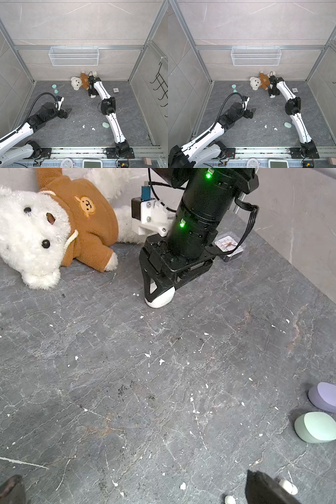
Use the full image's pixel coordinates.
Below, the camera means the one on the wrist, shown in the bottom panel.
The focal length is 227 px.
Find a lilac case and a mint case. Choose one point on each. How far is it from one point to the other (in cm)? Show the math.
Lilac case: pixel (330, 397), depth ≈ 36.9 cm
Mint case: pixel (317, 427), depth ≈ 33.5 cm
Gap across the image ≈ 5.9 cm
Depth gap = 36.9 − 33.5 = 3.4 cm
Distance = √(gap across the image² + depth gap²) = √(5.9² + 3.4²) = 6.8 cm
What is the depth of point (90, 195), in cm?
41.2
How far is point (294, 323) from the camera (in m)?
0.49
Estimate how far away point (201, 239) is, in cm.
29.9
